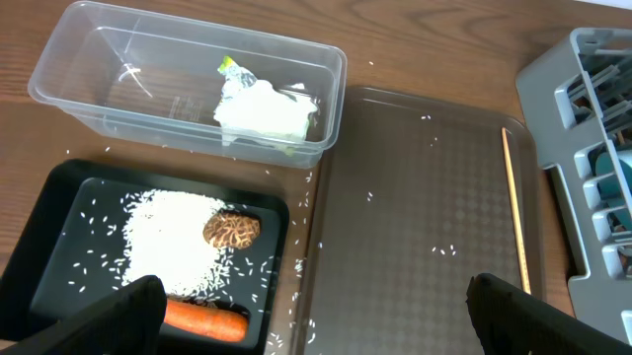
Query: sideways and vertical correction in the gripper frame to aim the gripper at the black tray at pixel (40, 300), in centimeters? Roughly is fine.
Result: 30 centimetres left and 20 centimetres down
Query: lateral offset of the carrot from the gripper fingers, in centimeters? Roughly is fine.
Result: 10 centimetres left
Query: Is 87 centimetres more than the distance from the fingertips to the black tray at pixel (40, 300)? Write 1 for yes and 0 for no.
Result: 1
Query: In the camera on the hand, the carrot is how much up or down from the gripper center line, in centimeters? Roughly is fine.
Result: 21 centimetres down
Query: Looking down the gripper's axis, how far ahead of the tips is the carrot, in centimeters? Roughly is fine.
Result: around 16 centimetres
